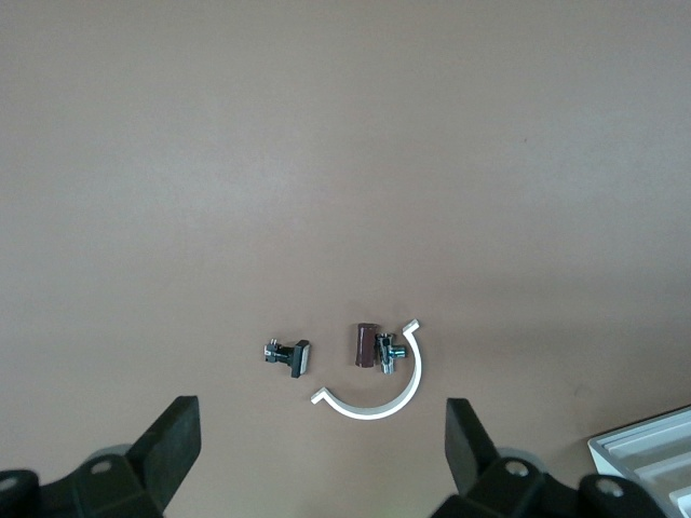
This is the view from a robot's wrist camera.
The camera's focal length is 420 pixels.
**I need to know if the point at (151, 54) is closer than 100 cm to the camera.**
Yes.

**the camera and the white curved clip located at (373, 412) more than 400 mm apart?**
Yes.

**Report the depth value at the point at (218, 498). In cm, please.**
Close to 66.8 cm.

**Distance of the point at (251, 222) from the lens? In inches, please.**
24.5 in, roughly.

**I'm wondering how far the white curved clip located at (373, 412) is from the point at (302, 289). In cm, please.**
About 21.4 cm, straight-line.

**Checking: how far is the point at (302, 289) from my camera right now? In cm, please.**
Around 63.0 cm.

